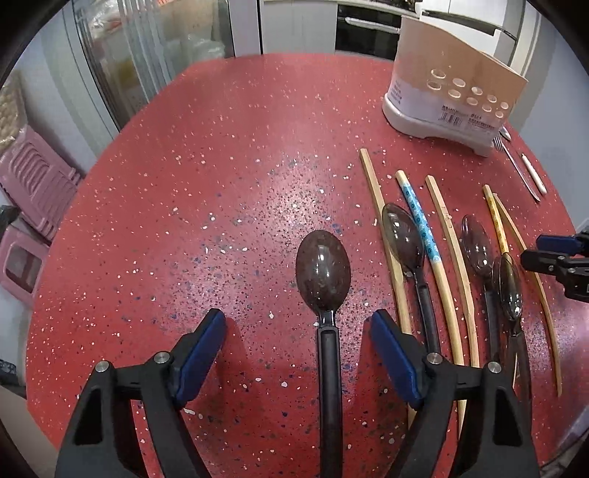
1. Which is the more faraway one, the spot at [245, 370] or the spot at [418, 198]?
The spot at [418, 198].
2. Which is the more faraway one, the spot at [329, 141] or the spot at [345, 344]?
The spot at [329, 141].
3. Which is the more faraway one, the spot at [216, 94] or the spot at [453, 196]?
The spot at [216, 94].
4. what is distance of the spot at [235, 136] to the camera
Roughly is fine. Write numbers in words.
Twenty centimetres.
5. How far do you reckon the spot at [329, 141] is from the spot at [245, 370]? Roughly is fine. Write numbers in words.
Nineteen centimetres.
